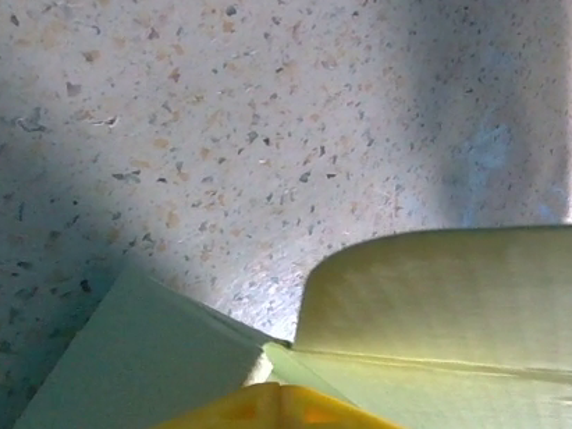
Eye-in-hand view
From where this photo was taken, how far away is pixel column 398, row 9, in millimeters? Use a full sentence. Measured from the camera, pixel column 398, row 9 is 171 mm away.
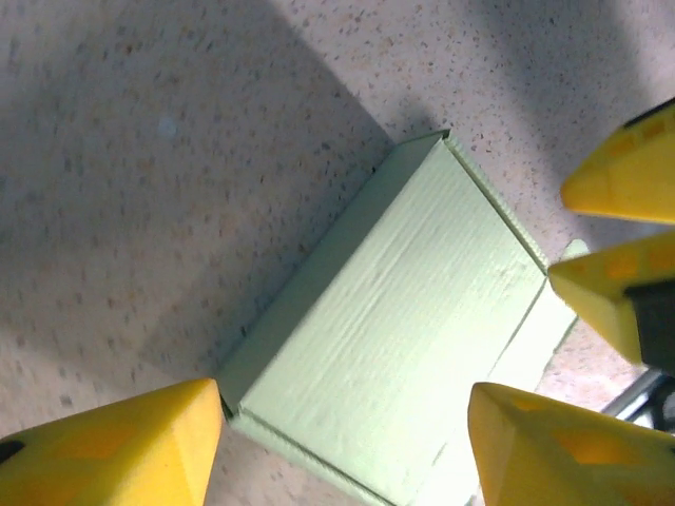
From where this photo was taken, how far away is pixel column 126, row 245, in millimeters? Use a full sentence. Measured from the camera, pixel column 126, row 245 is 166 mm away.
